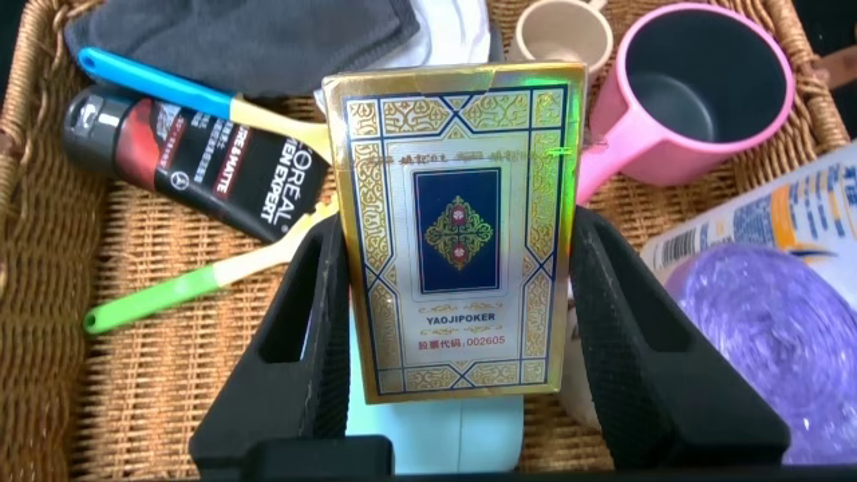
**Question:** Would a person facing the camera need to reach to their right to get the handle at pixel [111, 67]?
**Answer:** yes

**Question:** If someone blew on the handle from the side facing away from the middle of the photo, which way would it drift in the image, right or left?
**Answer:** right

